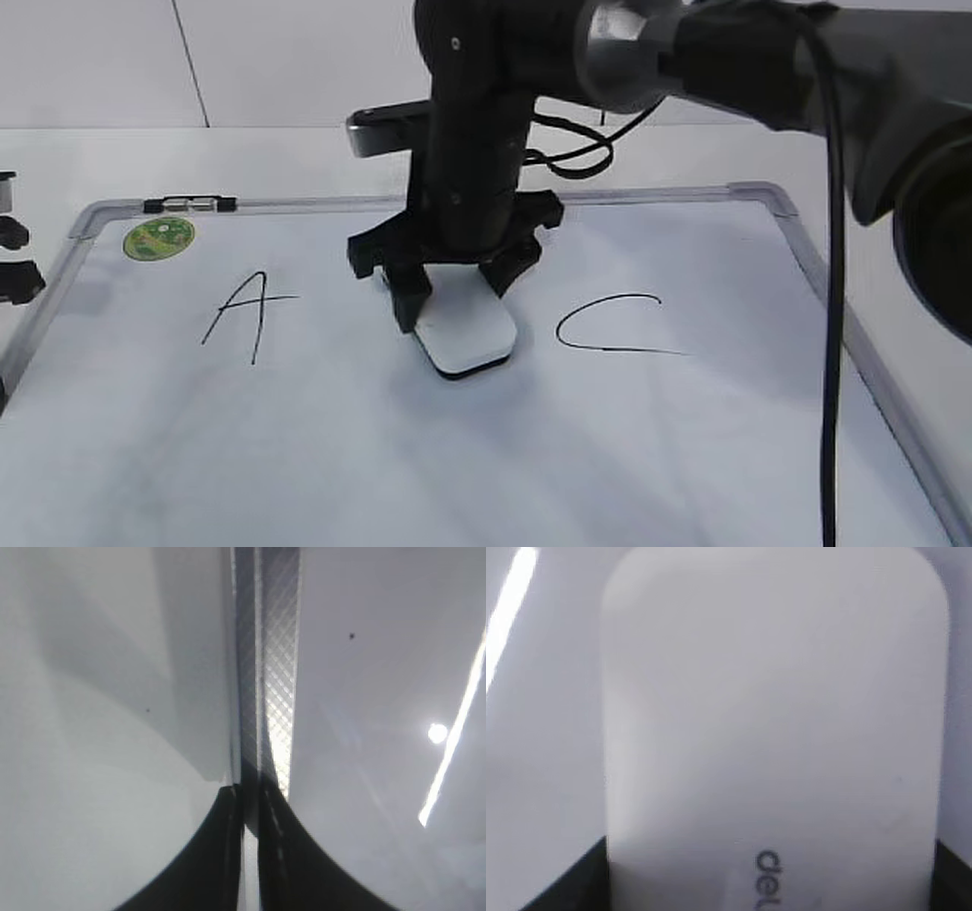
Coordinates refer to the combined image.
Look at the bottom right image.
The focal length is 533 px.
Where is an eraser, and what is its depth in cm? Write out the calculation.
Pixel: (776, 732)
Opposite edges: (606, 782), (939, 782)
Size in pixels = 939 − 606 = 333 px
Actual size ≈ 6.0 cm
Distance = focal length × actual size ÷ size in pixels = 533 × 6.0 ÷ 333 = 9.6 cm
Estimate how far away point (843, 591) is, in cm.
9.0
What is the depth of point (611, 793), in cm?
9.8
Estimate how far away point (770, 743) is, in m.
0.095
